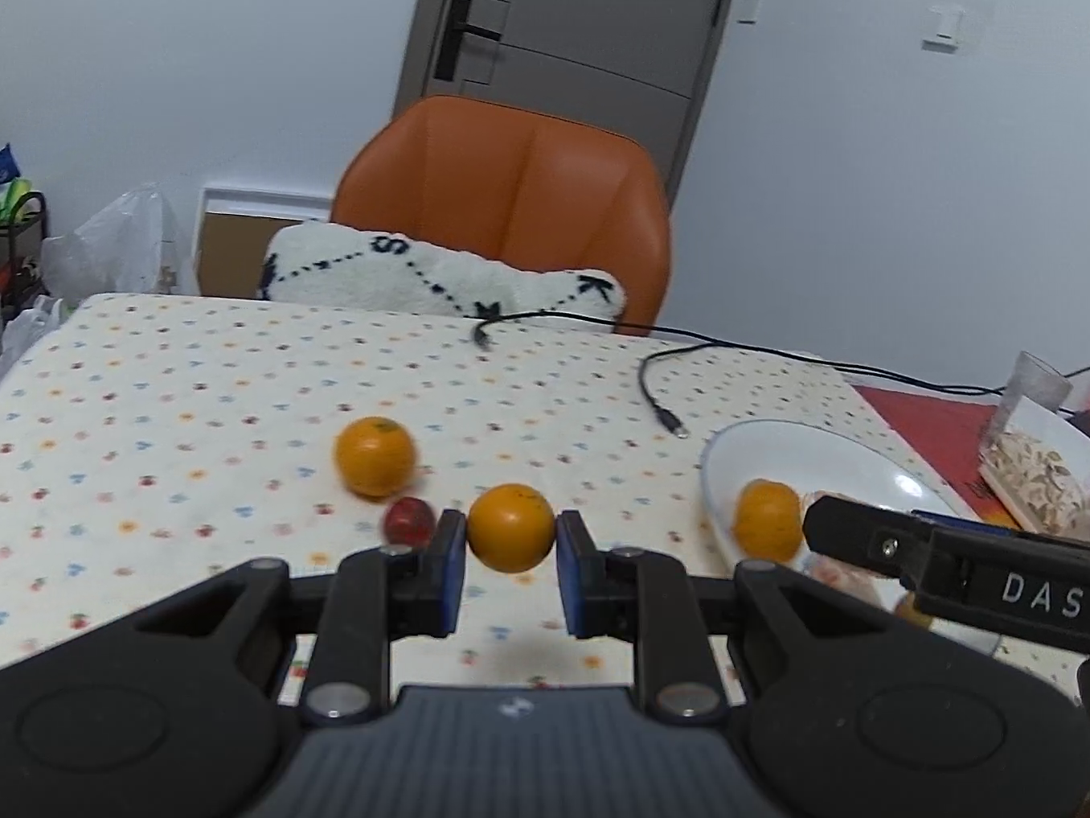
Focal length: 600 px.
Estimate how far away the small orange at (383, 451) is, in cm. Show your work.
Physical size ≈ 3.7 cm
Edges: (340, 474), (411, 438)
Apparent size = √((411 - 340)² + (474 - 438)²) = 80 px
Distance = focal length · physical size / apparent size = 600 · 3.7 / 80 = 27.8 cm
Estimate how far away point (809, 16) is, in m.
1.15
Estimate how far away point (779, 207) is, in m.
1.31
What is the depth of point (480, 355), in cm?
43.1
